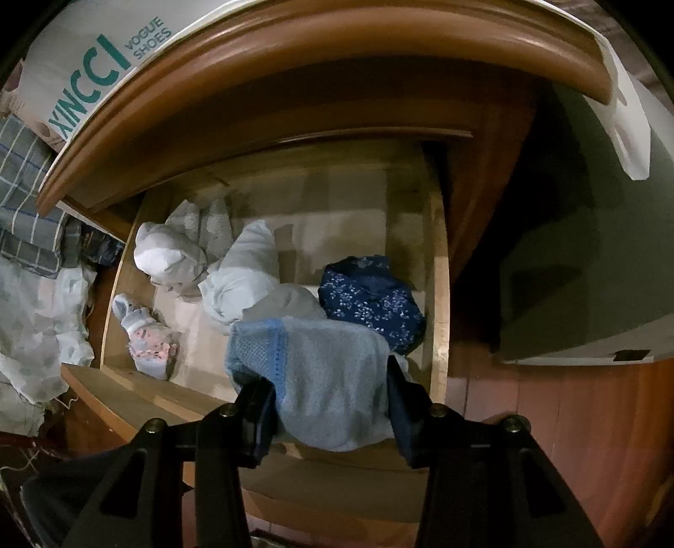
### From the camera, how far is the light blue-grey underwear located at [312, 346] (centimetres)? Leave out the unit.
10.3

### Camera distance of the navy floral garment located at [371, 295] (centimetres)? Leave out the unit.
20.1

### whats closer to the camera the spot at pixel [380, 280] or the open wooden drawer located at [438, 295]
open wooden drawer located at [438, 295]

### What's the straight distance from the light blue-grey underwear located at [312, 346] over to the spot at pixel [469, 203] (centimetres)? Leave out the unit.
14.4

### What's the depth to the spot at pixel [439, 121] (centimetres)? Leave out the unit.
10.0

